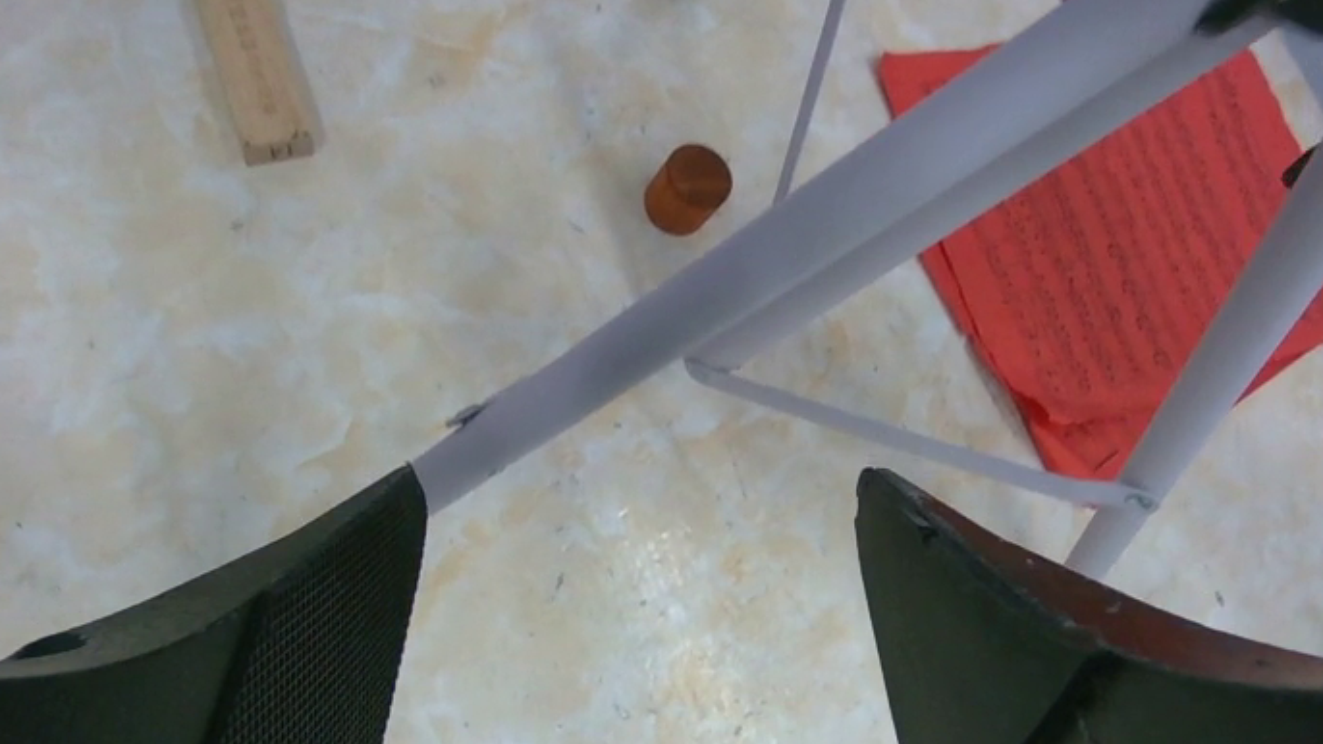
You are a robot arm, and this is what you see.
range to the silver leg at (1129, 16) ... 10.5 centimeters.
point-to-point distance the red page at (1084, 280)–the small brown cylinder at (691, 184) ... 23.4 centimeters.
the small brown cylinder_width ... 2.7 centimeters.
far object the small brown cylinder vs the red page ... The red page.
